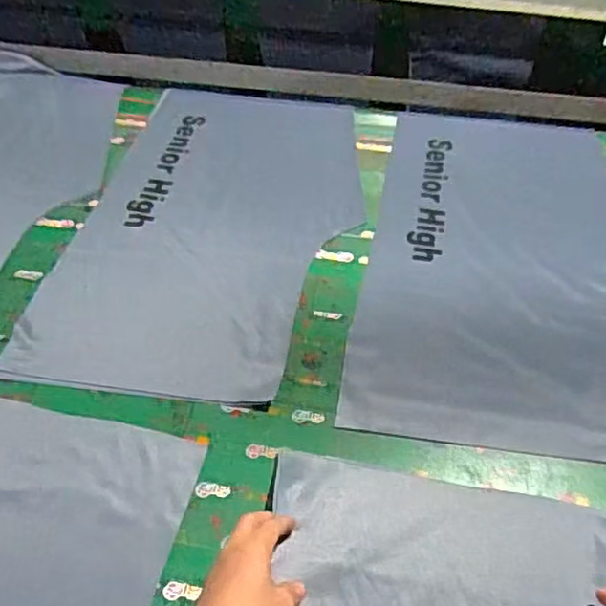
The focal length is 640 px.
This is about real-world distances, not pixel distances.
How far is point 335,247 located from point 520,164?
35.5cm

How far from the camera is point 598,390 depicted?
2.258 ft

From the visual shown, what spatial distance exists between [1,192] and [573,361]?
833 millimetres

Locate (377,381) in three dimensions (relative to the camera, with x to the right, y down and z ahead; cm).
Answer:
(8.2, 8.9, 69.2)

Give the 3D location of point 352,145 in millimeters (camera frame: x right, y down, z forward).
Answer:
(77, -236, 1035)

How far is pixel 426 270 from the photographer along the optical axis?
0.823 meters

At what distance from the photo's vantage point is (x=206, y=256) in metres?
0.851

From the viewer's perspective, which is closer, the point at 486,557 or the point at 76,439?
the point at 486,557

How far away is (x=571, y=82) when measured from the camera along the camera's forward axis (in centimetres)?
154.2

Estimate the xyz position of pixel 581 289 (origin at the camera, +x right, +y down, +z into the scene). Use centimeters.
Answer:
(34.7, -1.3, 80.2)

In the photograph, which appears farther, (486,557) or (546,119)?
(546,119)

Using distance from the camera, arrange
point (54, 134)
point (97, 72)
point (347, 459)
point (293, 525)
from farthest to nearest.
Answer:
1. point (97, 72)
2. point (54, 134)
3. point (347, 459)
4. point (293, 525)

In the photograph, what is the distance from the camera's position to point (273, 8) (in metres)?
1.666

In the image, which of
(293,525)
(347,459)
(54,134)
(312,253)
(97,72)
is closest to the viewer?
(293,525)

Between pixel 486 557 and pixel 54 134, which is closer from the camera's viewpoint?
pixel 486 557

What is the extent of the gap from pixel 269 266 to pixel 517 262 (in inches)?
12.68

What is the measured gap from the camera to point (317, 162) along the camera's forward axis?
100.9 centimetres

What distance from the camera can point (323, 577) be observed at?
0.530 m

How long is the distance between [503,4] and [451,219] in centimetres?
82.7

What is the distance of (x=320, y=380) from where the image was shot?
69.8 cm

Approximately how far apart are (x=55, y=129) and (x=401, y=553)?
0.871 meters

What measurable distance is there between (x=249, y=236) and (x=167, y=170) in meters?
0.198

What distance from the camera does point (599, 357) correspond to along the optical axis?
720mm
